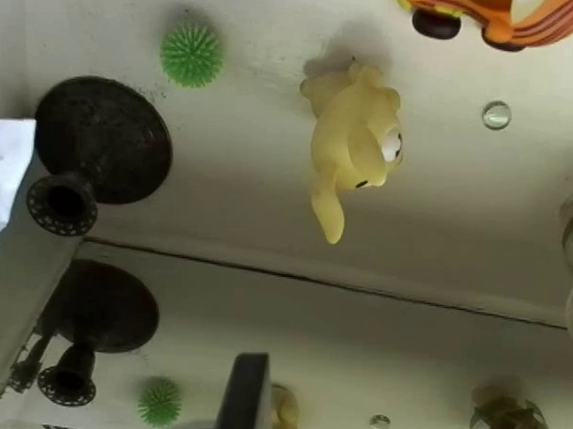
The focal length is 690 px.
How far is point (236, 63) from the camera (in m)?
0.449
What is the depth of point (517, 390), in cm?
62.0
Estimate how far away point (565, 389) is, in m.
0.619
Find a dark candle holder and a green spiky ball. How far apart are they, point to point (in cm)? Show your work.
Dark candle holder: pixel (104, 150), depth ~ 47.6 cm
Green spiky ball: pixel (193, 52), depth ~ 41.9 cm
Gap in the image plane ~ 8.7 cm
Depth gap = 47.6 - 41.9 = 5.7 cm
Straight-line distance = sqrt(gap in the image plane**2 + depth gap**2) = sqrt(8.7**2 + 5.7**2) = 10.4 cm
